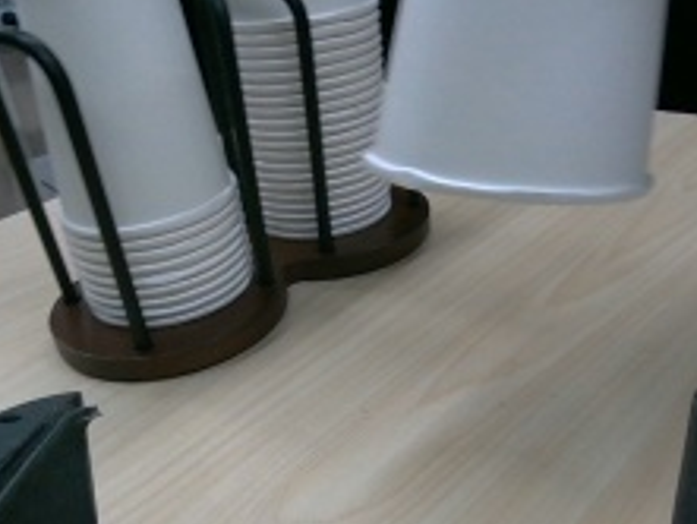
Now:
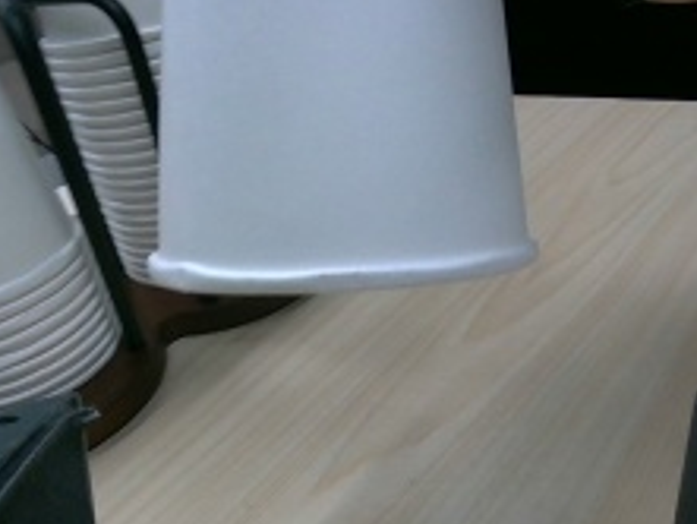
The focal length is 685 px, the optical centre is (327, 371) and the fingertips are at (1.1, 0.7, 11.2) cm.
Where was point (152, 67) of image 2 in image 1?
[316, 46]
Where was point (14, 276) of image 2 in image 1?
[186, 208]
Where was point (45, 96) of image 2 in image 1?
[227, 65]
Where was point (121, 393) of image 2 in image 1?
[252, 318]
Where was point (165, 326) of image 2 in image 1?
[288, 270]
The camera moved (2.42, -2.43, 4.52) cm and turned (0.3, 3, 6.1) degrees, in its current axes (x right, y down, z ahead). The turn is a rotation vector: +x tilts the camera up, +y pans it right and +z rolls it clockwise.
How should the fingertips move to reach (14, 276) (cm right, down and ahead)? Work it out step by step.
In image 1: (186, 208)
Lens distortion: small
Corrected for the turn = (186, 208) rotated by (-0.3, -3, -6.1) degrees = (132, 228)
Shift in x = 132 − 14 = 118 px
Pixels from centre = 132 − 327 = -195 px
Depth = (focal length × move right − pixels from centre × move ahead) ÷ shift = (685 × 2.42 − (-195) × 4.52) ÷ 118 = (1657.7 − (-881.4)) ÷ 118 = 2539.1 ÷ 118 = 21.5 cm
Right of the camera = (x − centre x) × depth ÷ focal length = (14 − 327) × 21.5 ÷ 685 = -9.8 cm
Down from the camera = (y − centre y) × depth ÷ focal length = (276 − 371) × 21.5 ÷ 685 = -3.0 cm
From the fingertips = (right, down, depth) − fingertips = (-9.8, -3.0, 21.5) − (1.1, 0.7, 11.2) = (-10.9, -3.7, 10.3) cm
If I closed now, would that point be between the fingertips? no
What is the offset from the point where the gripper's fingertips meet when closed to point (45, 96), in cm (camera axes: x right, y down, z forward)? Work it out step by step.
In image 1: (227, 65)
Lens distortion: small
Corrected for the turn = (227, 65) rotated by (-0.3, -3, -6.1) degrees = (158, 81)
Shift in x = 158 − 45 = 113 px
Pixels from centre = 158 − 327 = -169 px
Depth = (focal length × move right − pixels from centre × move ahead) ÷ shift = (685 × 2.42 − (-169) × 4.52) ÷ 113 = (1657.7 − (-763.88)) ÷ 113 = 2421.58 ÷ 113 = 21.4 cm
Right of the camera = (x − centre x) × depth ÷ focal length = (45 − 327) × 21.4 ÷ 685 = -8.8 cm
Down from the camera = (y − centre y) × depth ÷ focal length = (96 − 371) × 21.4 ÷ 685 = -8.6 cm
From the fingertips = (right, down, depth) − fingertips = (-8.8, -8.6, 21.4) − (1.1, 0.7, 11.2) = (-9.9, -9.3, 10.2) cm
If I closed now, would that point be between the fingertips? no
